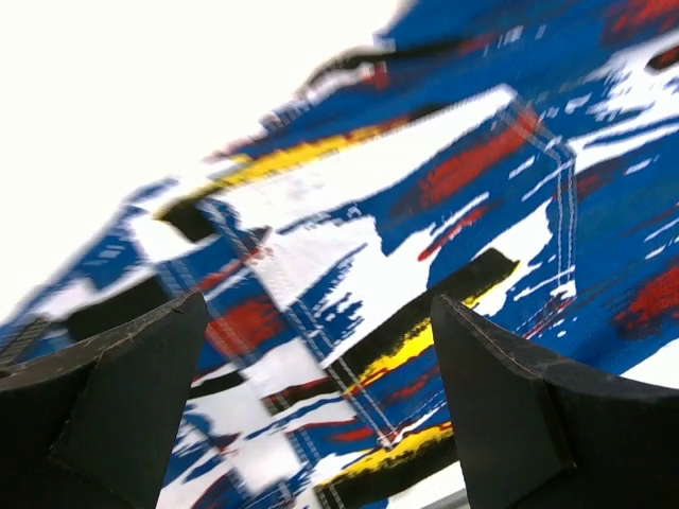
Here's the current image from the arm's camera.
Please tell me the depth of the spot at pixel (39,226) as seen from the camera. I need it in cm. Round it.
Roughly 19cm.

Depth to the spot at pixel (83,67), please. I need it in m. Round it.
Roughly 0.18m.

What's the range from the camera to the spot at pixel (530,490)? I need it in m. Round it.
Roughly 0.08m.

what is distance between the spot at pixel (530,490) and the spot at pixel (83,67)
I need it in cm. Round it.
Roughly 22cm.

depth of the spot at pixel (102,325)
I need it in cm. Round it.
Roughly 20cm.

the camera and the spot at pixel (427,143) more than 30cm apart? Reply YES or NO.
NO.

